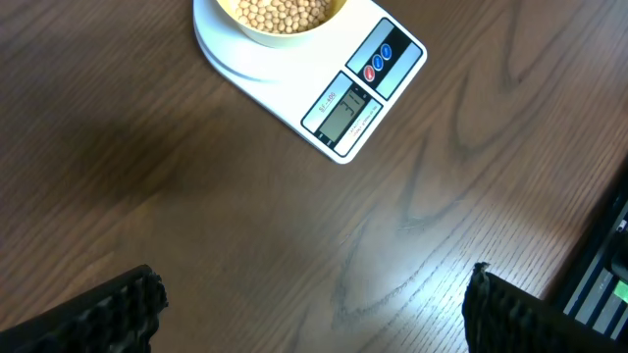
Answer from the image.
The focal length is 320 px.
[INFO] in-plane offset from the gripper axis to the scale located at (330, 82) (cm): right by 1, up by 2
[INFO] TCP correction for the bowl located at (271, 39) (cm): left by 4, up by 6
[INFO] forward distance from fingertips along the tool axis to the bowl (cm): 21
[INFO] the scale approach-axis distance ahead of gripper (cm): 25
